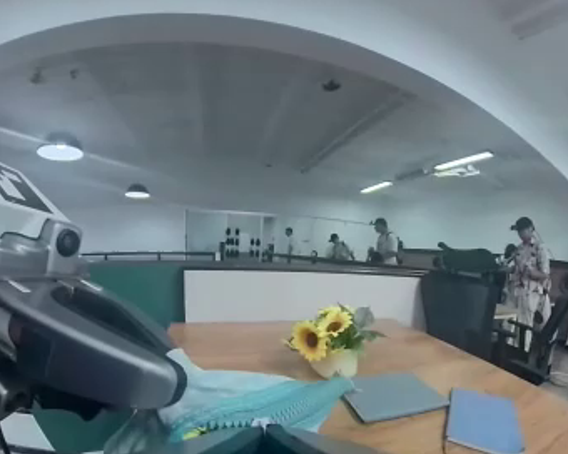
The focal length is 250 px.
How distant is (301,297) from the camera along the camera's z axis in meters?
1.000

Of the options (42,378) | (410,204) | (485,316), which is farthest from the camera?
(410,204)

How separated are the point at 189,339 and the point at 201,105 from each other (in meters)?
3.393

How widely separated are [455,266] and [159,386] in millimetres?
1434

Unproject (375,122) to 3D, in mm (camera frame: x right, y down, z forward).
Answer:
(1296, -1544, 3650)

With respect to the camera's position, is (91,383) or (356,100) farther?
(356,100)

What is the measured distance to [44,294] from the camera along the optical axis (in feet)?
0.305

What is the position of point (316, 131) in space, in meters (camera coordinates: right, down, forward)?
(0.510, -1.520, 4.066)

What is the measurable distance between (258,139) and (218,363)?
4.119 meters

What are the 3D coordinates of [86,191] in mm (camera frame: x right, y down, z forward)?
(-3534, -860, 3972)

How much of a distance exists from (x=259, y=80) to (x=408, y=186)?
410.4 centimetres

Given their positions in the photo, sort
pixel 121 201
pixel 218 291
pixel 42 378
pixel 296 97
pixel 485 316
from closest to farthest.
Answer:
pixel 42 378, pixel 218 291, pixel 485 316, pixel 296 97, pixel 121 201

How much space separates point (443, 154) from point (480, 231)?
1.584 meters

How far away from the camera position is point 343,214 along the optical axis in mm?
5465

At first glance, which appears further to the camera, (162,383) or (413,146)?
(413,146)

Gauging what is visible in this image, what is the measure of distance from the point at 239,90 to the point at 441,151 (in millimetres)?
3366

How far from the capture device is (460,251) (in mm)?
1191

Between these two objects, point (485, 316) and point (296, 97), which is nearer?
point (485, 316)

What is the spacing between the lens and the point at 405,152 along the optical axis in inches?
175.91

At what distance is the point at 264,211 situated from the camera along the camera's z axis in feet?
16.450

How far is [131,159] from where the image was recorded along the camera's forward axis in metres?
4.155

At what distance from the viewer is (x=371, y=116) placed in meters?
3.548

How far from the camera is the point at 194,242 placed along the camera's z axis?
4.614 metres
